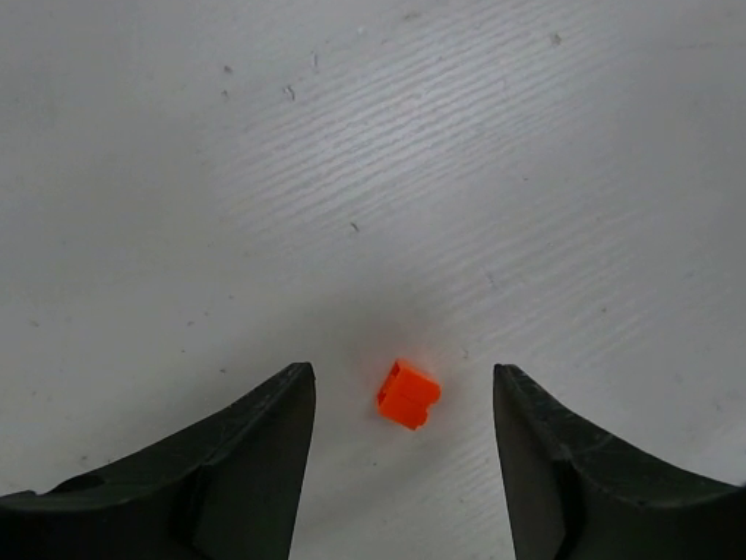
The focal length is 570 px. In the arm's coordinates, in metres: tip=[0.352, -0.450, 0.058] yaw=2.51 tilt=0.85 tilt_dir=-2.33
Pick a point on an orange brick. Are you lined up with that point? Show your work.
Orange brick: at (408, 394)
Spot straight below the gripper: (391, 362)
Gap right in the picture ≈ 0.005 m
Gap up in the picture ≈ -0.009 m
Picture right, in the arm's axes = (cos(yaw), sin(yaw)) = (cos(2.51), sin(2.51)) = (-0.807, 0.590)
Picture up, in the arm's axes = (-sin(yaw), cos(yaw)) = (-0.590, -0.807)
Move = gap right × picture right + gap up × picture up = 0.005 × (-0.807, 0.590) + (-0.009) × (-0.590, -0.807) = (0.001, 0.010) m
New position = tip + move = (0.352, -0.450) + (0.001, 0.010) = (0.353, -0.440) m
Distance to move = √(0.001² + 0.010²) = 0.010 m
Lined up (within 0.02 m)? 0.010 < 0.02, so yes
